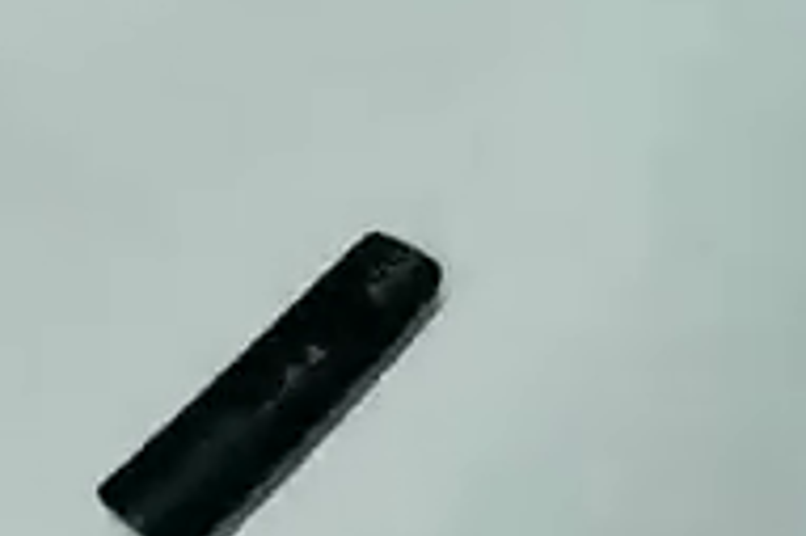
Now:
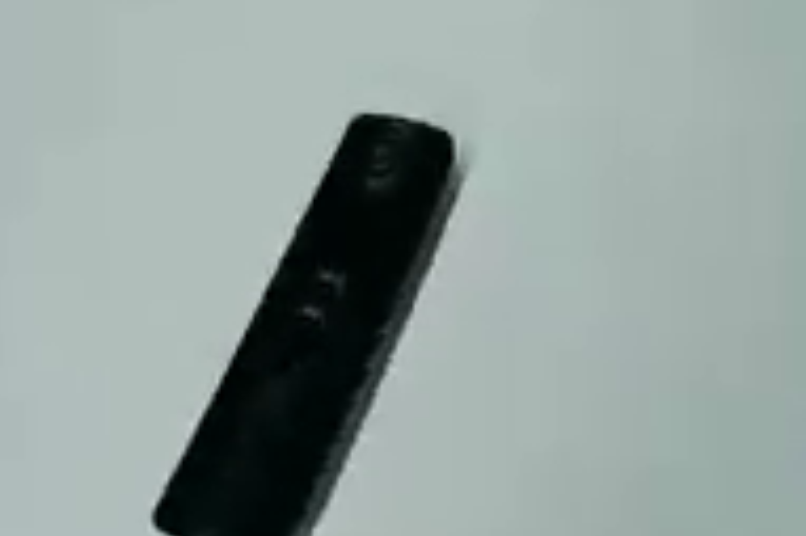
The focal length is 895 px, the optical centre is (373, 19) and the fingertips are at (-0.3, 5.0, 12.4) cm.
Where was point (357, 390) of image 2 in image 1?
[304, 436]
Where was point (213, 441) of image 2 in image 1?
[172, 442]
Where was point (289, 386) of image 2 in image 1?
[253, 419]
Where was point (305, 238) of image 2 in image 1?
[300, 313]
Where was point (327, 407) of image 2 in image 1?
[277, 443]
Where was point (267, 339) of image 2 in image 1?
[243, 380]
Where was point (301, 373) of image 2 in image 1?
[266, 413]
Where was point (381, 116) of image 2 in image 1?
[390, 237]
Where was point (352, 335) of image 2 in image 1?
[315, 396]
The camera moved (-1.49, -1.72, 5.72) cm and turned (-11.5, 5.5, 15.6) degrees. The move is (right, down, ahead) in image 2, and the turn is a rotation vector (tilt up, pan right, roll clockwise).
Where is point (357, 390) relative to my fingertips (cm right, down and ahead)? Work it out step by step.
In image 1: (304, 436)
Lens distortion: too large to triangulate
Depth ≈ 24.0 cm
Right of the camera ≈ -0.4 cm
Down from the camera ≈ 10.6 cm
Offset = (right, down, depth) − fingertips = (-0.4, 10.6, 24.0) − (-0.3, 5.0, 12.4) = (-0.1, 5.6, 11.6) cm
Would closing now pinch that exact spot? no
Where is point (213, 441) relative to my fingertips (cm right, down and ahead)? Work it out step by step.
In image 1: (172, 442)
Lens distortion: too large to triangulate
Depth ≈ 22.8 cm
Right of the camera ≈ -4.5 cm
Down from the camera ≈ 11.8 cm
Offset = (right, down, depth) − fingertips = (-4.5, 11.8, 22.8) − (-0.3, 5.0, 12.4) = (-4.2, 6.8, 10.4) cm
Would closing now pinch that exact spot? no
